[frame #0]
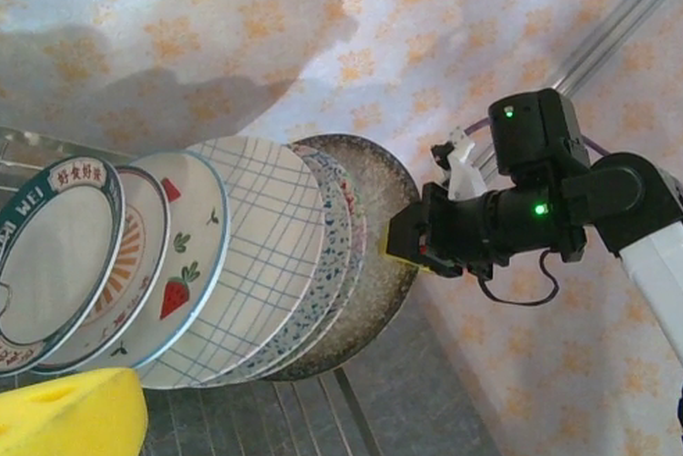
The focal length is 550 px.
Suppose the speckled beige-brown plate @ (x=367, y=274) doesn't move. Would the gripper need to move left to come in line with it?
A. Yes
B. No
A.
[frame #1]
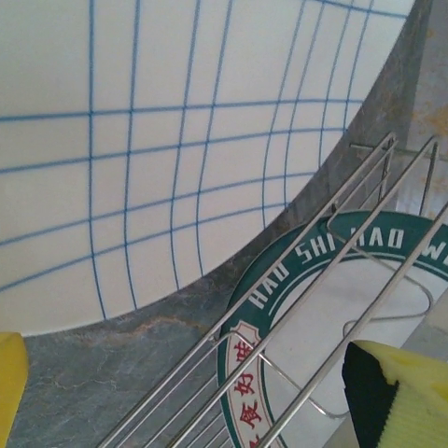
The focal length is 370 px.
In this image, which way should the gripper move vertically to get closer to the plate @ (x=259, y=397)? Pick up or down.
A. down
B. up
A.
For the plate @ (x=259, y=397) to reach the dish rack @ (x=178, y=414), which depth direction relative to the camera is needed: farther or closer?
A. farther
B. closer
A.
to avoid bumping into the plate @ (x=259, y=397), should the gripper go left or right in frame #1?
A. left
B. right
A.
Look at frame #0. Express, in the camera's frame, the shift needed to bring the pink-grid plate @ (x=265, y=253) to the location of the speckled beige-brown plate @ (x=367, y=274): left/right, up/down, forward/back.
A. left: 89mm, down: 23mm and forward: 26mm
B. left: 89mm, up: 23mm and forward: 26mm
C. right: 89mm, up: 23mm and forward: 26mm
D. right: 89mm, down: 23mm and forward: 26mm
D.
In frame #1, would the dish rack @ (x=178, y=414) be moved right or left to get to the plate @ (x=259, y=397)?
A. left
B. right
B.
